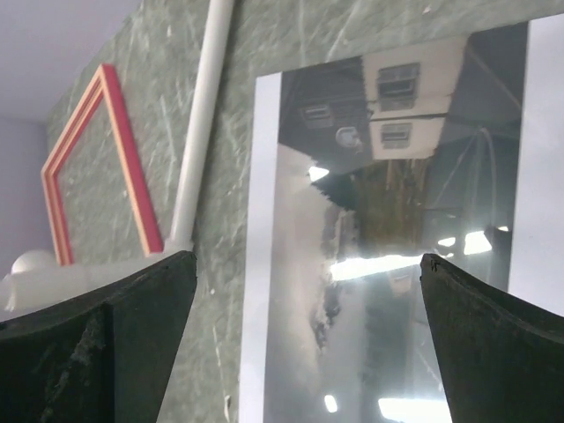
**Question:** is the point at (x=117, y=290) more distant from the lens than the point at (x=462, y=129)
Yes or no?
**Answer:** No

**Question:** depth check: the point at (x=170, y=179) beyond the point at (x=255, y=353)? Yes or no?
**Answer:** Yes

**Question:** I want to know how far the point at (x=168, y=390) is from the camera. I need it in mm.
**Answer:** That's 543 mm.

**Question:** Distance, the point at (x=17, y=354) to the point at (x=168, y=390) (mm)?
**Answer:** ~538 mm

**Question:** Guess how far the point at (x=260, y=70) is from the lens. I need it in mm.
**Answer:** That's 413 mm.

